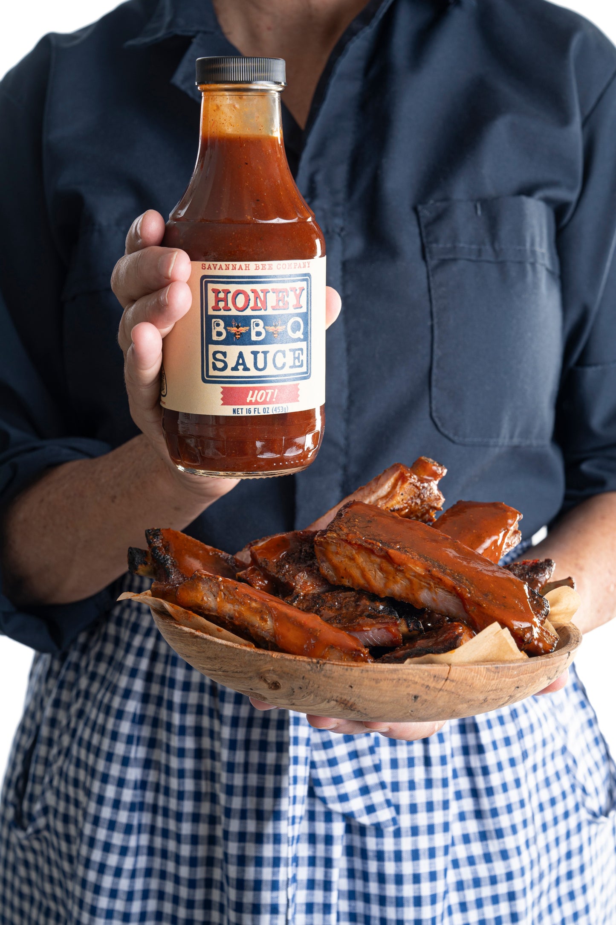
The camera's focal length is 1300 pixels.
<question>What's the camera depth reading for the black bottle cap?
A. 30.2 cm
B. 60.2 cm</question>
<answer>B</answer>
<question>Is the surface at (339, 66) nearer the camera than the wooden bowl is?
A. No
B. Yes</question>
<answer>A</answer>
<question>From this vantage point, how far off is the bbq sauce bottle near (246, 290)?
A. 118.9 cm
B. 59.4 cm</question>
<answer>B</answer>
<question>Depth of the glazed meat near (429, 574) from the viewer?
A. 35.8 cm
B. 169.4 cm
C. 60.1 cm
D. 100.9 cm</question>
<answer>C</answer>
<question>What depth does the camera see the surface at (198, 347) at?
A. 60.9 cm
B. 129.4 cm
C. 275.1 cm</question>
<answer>A</answer>
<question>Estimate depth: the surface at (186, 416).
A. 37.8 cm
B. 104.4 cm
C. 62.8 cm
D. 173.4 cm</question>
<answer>C</answer>
